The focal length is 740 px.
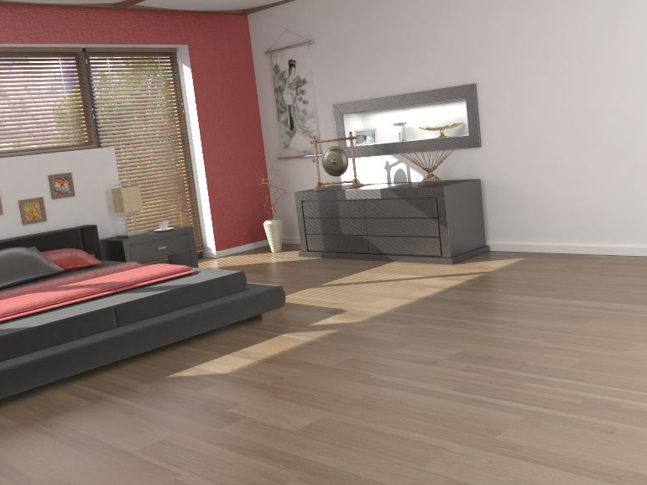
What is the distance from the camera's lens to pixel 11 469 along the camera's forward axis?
281 cm

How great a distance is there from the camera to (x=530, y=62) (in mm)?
5580

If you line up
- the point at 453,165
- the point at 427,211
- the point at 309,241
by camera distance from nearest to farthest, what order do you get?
the point at 427,211, the point at 453,165, the point at 309,241

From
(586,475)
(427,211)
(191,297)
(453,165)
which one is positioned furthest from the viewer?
(453,165)

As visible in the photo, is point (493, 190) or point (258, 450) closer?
point (258, 450)

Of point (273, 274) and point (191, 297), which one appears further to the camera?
point (273, 274)

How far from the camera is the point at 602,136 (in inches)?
208

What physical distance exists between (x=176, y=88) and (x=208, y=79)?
326 millimetres

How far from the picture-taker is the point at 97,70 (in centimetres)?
676

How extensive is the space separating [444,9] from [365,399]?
398 cm

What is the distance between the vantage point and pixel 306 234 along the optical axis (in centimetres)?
689

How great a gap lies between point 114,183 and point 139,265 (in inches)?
62.8

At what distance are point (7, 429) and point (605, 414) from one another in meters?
2.46

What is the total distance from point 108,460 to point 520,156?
4082 millimetres

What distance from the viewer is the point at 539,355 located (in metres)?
3.38

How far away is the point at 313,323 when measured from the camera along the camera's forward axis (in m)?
4.44

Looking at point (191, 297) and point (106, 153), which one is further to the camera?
point (106, 153)

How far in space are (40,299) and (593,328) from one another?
2989mm

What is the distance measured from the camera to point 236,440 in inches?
111

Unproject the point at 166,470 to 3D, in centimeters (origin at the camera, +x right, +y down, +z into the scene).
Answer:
(-55, 80, 264)

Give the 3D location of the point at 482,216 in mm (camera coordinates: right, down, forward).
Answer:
(1303, -209, 6049)

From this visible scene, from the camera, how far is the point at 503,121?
583 cm

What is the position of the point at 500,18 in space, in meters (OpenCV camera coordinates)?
(1.36, -1.73, 5.69)
